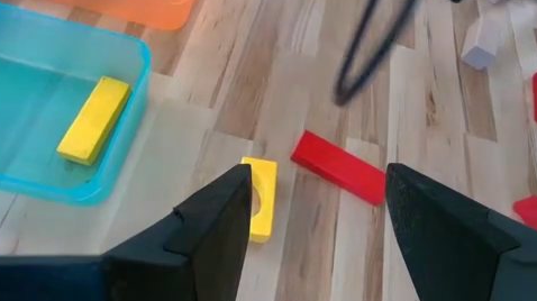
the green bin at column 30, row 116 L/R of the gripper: left
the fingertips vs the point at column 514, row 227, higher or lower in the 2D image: higher
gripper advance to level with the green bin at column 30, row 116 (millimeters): 183
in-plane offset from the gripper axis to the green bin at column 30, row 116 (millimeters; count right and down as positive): [-226, 44]
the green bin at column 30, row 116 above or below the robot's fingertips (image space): above
